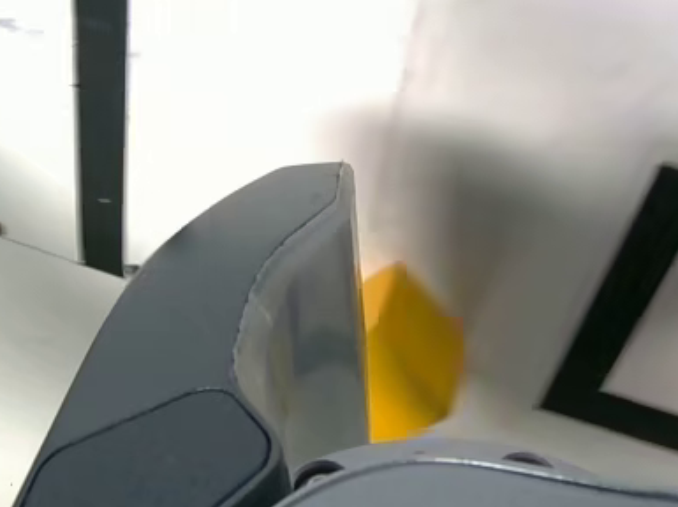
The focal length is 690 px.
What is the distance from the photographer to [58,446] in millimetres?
72

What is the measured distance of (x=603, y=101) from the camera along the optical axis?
19.6 cm

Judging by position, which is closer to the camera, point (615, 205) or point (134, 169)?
point (615, 205)

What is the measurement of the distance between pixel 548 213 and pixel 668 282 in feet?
0.148

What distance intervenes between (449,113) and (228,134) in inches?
2.97

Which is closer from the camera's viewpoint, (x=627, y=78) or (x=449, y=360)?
(x=627, y=78)

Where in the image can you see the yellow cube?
(409,356)

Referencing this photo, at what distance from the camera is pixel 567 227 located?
0.219m

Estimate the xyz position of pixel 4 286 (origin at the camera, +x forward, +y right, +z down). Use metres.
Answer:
(0.300, -0.146, 0.014)

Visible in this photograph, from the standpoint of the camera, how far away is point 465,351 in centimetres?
25.5

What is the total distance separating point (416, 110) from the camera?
0.211 metres

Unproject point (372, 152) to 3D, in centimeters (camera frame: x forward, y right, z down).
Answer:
(22.3, 1.1, -3.3)

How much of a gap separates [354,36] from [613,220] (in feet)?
0.323

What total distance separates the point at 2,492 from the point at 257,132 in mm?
286

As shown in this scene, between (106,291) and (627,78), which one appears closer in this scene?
(627,78)

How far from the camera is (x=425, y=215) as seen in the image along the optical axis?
0.230m

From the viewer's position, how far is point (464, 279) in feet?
0.784

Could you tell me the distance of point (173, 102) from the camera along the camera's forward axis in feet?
0.760
